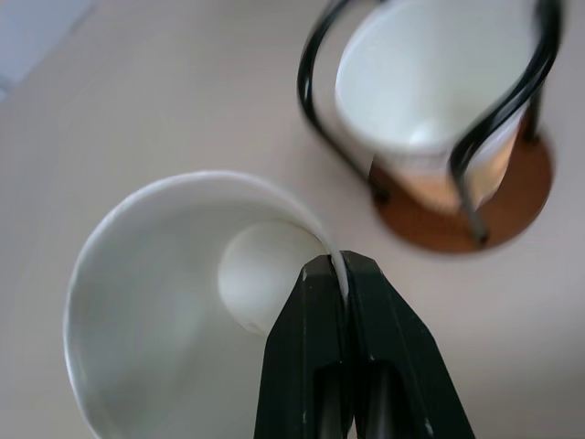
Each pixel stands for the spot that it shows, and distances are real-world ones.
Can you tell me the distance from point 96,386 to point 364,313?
6.7 cm

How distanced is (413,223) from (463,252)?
0.034 m

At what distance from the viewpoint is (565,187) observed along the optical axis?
20.0 centimetres

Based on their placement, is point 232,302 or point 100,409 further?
point 232,302

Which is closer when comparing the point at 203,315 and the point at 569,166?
the point at 203,315

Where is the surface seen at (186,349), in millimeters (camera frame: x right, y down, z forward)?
(-37, 45, 125)

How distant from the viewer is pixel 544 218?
0.663ft

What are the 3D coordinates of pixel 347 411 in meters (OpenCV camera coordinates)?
(0.010, 0.035, 0.065)

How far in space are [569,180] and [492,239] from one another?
0.052 metres

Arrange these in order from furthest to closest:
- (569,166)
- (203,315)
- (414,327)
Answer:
1. (569,166)
2. (203,315)
3. (414,327)

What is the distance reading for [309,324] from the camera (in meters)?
0.067

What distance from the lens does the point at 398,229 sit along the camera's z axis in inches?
9.17

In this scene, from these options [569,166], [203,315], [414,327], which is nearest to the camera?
[414,327]

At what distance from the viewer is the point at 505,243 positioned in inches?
8.20

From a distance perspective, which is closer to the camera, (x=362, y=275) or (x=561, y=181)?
(x=362, y=275)

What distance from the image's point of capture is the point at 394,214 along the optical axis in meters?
0.234

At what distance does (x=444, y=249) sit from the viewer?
0.719ft

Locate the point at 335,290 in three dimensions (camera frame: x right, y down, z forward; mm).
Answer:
(9, 14, 75)

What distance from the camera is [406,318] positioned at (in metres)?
0.067

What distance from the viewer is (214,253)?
0.140 metres

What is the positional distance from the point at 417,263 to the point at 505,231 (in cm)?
5.3
